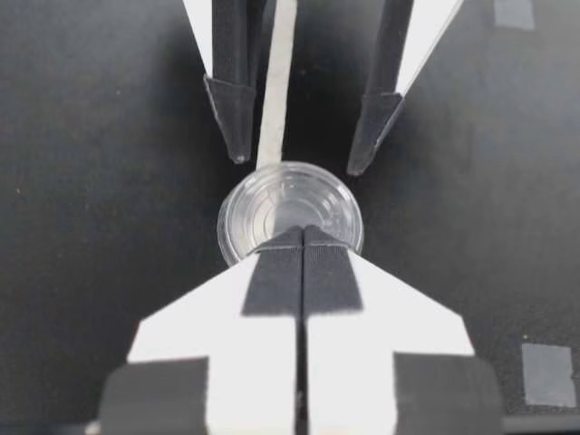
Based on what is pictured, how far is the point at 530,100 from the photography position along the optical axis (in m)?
0.247

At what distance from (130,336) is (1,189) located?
7.2 cm

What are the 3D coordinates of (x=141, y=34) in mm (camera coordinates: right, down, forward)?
(-68, -74, 237)

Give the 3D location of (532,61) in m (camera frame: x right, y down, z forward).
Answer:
(0.099, -0.068, 0.255)

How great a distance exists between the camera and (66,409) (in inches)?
7.16

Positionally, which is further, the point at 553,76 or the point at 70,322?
the point at 553,76

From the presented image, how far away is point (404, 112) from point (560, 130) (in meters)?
0.067

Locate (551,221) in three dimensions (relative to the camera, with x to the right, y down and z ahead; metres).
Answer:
(0.095, 0.003, 0.227)

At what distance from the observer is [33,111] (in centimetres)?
21.9

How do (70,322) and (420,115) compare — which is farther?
(420,115)

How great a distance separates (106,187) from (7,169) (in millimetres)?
36

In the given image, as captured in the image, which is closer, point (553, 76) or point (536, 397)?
point (536, 397)

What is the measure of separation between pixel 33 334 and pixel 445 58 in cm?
19.4

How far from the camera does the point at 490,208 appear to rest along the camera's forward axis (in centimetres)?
22.5

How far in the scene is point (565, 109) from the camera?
9.74 inches

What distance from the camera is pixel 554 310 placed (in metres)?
0.213

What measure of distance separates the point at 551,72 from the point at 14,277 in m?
0.230

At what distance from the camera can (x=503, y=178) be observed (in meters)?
0.231

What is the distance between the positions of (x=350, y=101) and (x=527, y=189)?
0.079 metres

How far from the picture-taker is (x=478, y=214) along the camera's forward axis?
8.82 inches

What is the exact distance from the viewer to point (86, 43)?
0.762ft
